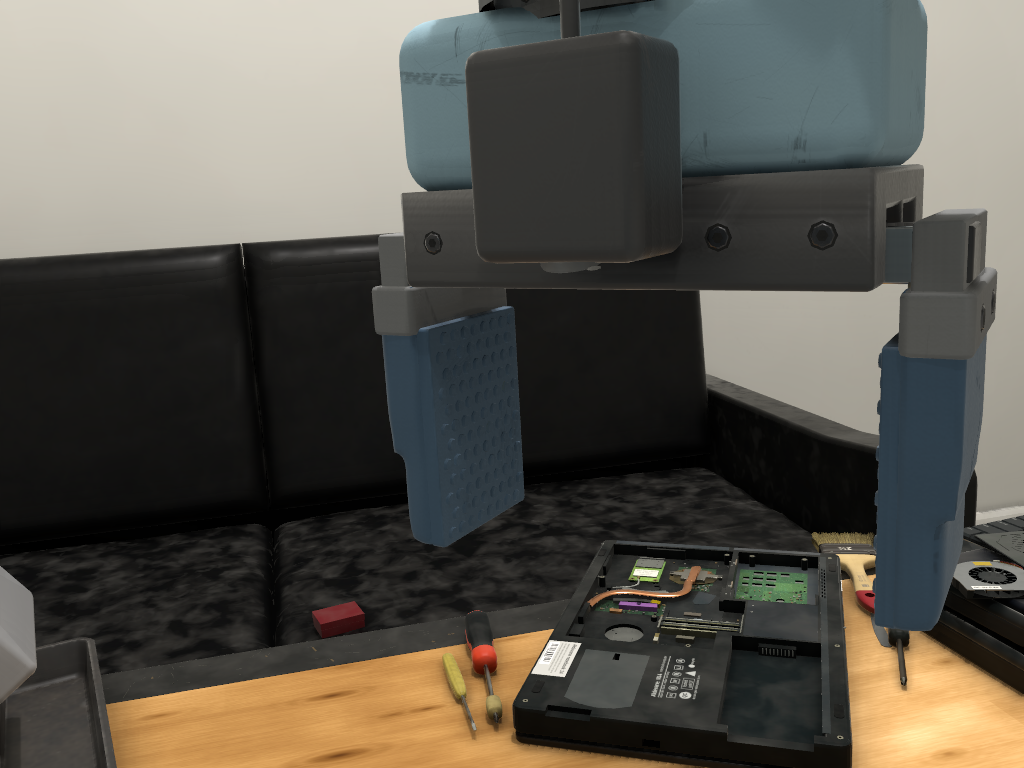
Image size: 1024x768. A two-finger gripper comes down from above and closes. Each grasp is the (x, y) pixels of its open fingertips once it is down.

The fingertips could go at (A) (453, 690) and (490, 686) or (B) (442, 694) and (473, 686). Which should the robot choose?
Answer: B

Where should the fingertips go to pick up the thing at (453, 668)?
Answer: [[437, 691], [475, 684]]

